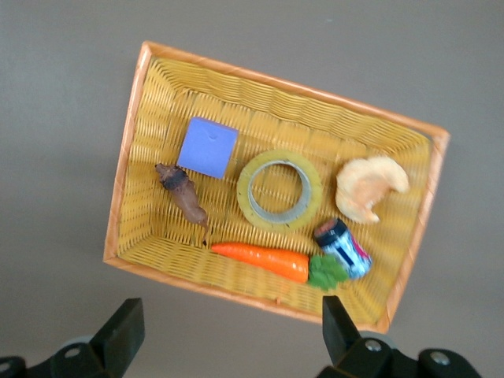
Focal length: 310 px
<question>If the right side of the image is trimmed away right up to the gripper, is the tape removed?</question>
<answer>Yes</answer>
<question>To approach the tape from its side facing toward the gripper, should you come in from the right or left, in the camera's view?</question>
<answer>Left</answer>
